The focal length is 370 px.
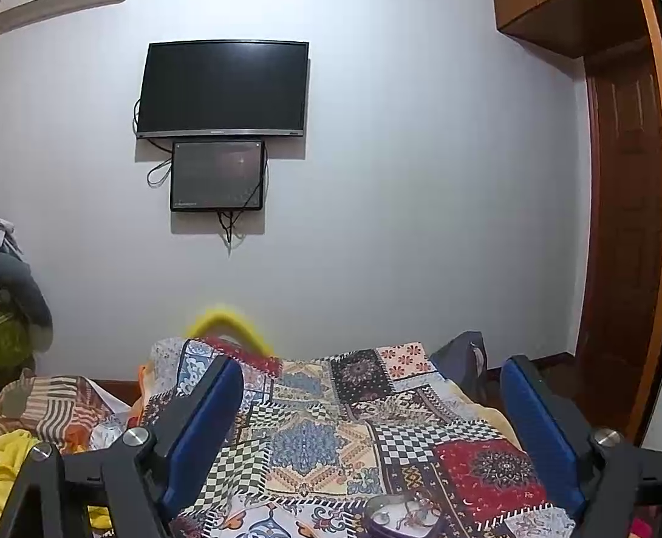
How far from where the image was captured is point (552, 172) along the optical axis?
1834 millimetres

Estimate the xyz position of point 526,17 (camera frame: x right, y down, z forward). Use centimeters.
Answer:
(97.0, -130.3, 140.4)

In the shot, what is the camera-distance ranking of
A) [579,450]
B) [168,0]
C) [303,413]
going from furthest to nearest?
[168,0] > [303,413] > [579,450]

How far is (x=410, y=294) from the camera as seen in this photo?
1.760 m

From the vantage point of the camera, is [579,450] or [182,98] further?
[182,98]

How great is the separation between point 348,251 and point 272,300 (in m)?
0.406

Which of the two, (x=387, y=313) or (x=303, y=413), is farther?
(x=387, y=313)

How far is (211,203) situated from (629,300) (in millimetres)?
2132

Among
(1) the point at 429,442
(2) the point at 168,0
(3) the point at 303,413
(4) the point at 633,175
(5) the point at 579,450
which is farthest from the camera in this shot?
(4) the point at 633,175

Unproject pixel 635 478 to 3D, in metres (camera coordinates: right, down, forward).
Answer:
(0.074, 0.054, 0.059)

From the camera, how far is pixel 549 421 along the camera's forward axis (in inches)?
3.48

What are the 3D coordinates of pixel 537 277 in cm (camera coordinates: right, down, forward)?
(118.6, 5.6, 191.9)

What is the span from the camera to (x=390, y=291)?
1.739 metres

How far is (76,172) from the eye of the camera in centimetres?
136.1

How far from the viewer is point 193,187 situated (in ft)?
4.666

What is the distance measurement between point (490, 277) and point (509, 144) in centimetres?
72.9

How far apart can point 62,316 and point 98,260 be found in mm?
352

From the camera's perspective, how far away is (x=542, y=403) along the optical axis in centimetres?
9.5

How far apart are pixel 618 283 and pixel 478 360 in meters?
0.973

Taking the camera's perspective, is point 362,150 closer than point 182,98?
No

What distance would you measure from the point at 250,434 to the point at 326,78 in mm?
1464

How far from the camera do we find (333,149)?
62.32 inches

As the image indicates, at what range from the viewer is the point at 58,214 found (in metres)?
1.366
